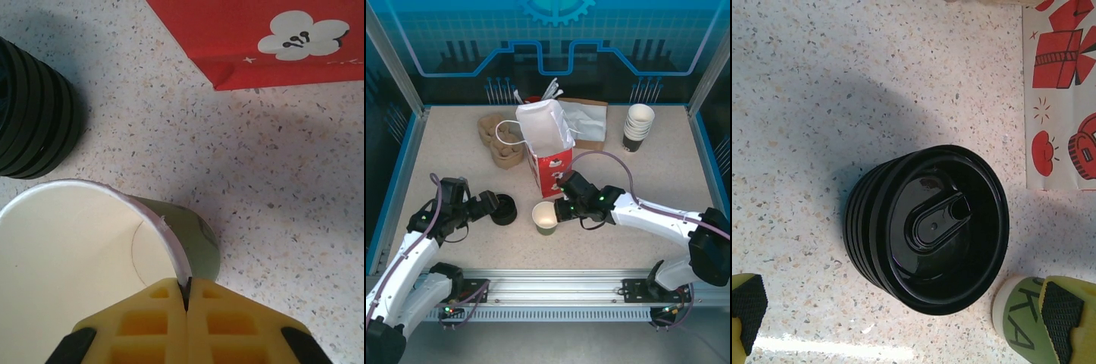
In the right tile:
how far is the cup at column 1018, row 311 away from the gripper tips 0.188 meters
